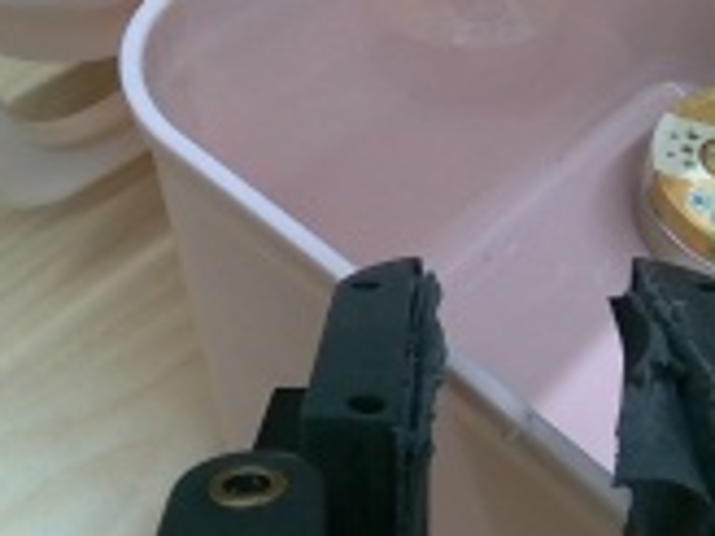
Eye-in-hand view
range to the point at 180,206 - 13.2 centimeters
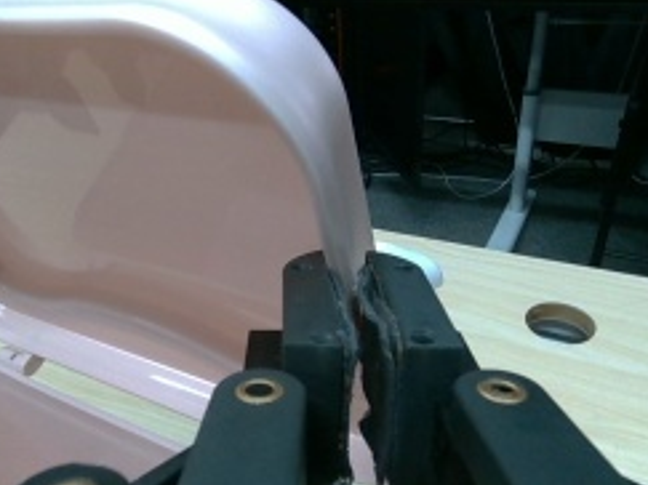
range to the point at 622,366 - 40.4 centimeters
